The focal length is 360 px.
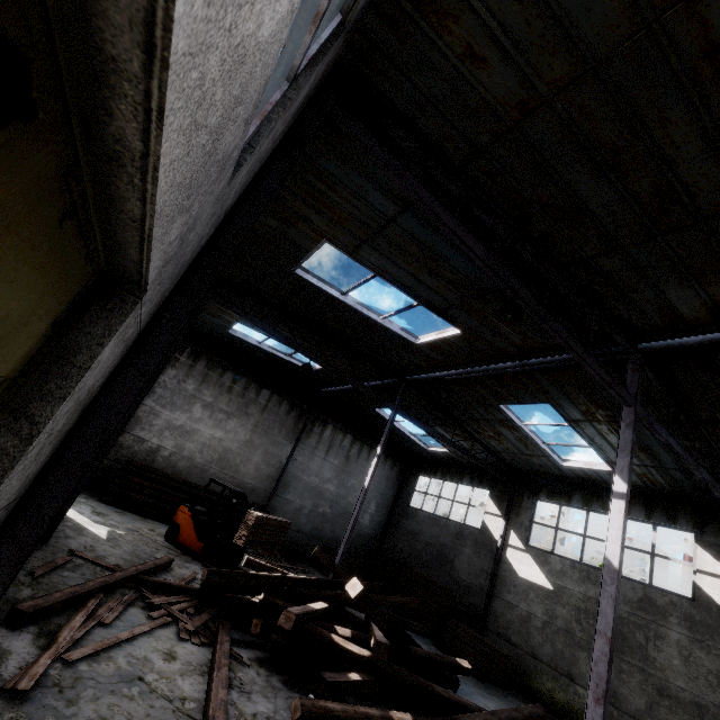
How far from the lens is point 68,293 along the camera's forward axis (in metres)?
1.68

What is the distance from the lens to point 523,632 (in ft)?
45.6

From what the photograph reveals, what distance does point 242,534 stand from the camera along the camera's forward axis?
1112 cm

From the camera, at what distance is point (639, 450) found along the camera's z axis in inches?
441

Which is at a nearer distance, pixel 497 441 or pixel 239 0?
pixel 239 0

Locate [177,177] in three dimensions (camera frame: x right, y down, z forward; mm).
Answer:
(-640, -640, 1261)

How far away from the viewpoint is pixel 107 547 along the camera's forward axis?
9.59m

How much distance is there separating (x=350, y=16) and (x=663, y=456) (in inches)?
528

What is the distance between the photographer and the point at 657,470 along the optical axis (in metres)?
11.7

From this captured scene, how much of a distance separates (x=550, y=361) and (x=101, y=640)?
10806mm

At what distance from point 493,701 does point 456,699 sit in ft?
16.2

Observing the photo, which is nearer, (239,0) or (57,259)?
(239,0)

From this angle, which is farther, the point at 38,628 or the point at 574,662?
the point at 574,662

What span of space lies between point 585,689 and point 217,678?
499 inches

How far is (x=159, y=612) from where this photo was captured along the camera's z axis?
7258 millimetres

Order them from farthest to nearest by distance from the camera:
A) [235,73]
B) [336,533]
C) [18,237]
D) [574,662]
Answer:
[336,533], [574,662], [235,73], [18,237]

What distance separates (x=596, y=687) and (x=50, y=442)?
26.3 ft

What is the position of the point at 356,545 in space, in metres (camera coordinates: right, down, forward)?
(-0.23, 11.00, 21.41)

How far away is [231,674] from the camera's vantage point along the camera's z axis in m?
6.38

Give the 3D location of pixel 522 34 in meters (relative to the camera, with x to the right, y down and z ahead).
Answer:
(1.65, -3.31, 3.66)

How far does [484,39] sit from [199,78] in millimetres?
4283

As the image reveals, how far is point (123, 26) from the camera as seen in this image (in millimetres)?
705

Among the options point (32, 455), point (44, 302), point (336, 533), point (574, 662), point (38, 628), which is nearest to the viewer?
point (44, 302)
